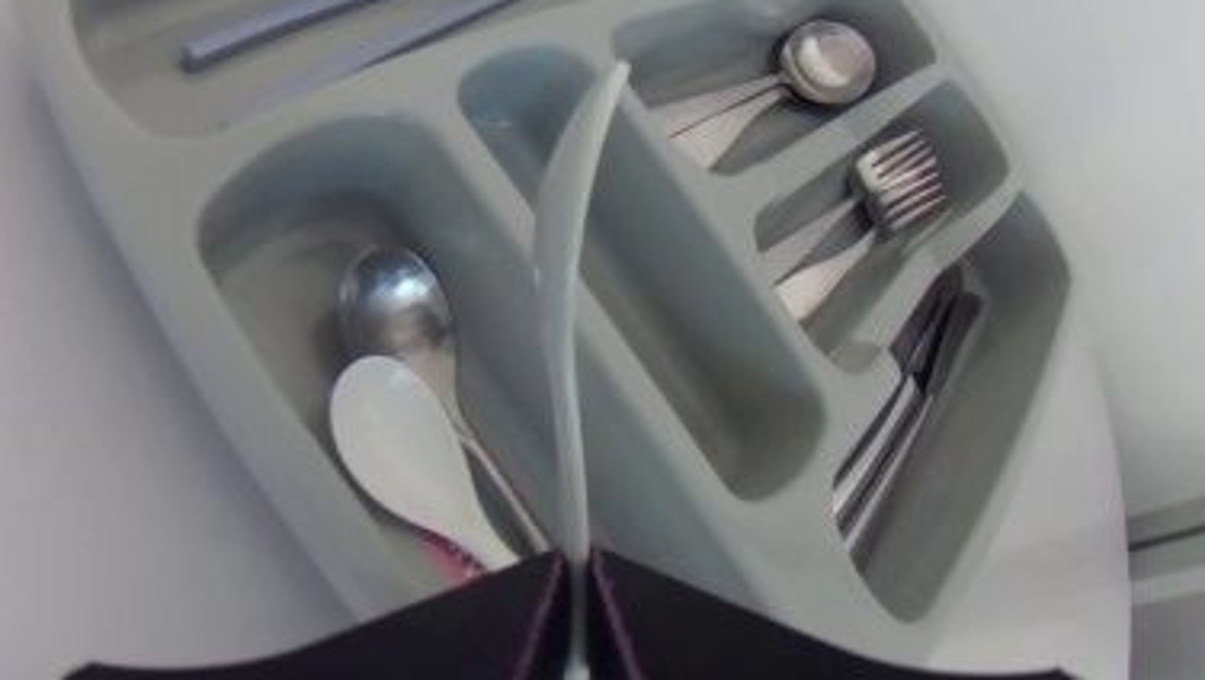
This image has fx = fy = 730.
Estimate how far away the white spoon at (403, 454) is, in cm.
15.9
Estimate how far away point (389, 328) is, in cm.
15.7
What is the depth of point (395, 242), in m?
0.166
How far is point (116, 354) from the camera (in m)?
0.136
